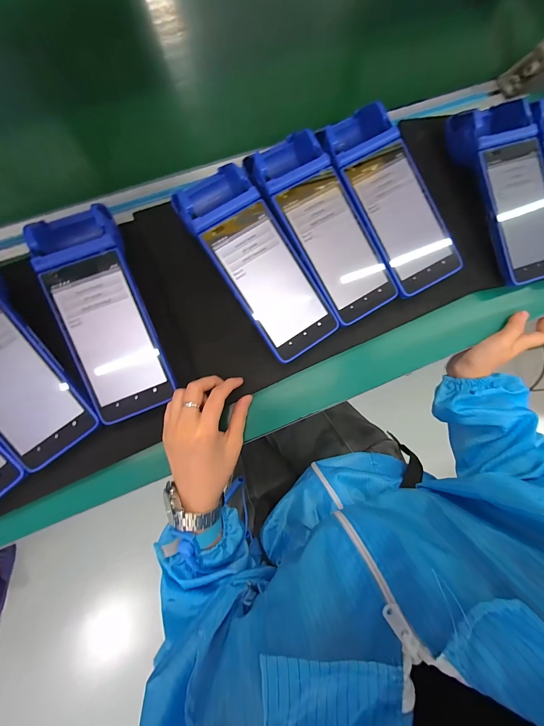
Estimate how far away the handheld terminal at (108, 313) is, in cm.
29.0
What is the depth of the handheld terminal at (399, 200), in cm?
33.0
